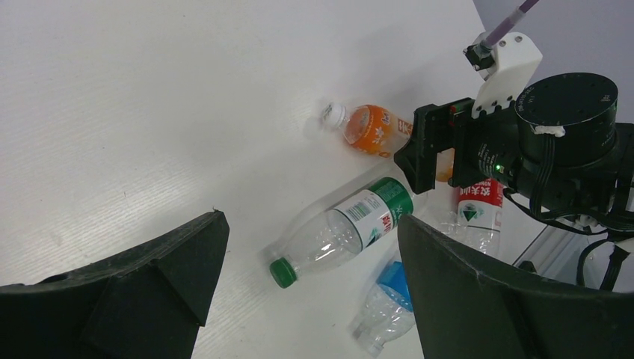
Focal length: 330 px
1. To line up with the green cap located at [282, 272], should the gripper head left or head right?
left
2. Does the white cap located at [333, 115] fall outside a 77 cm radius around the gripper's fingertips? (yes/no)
no
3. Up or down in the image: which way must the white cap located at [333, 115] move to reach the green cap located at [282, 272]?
down
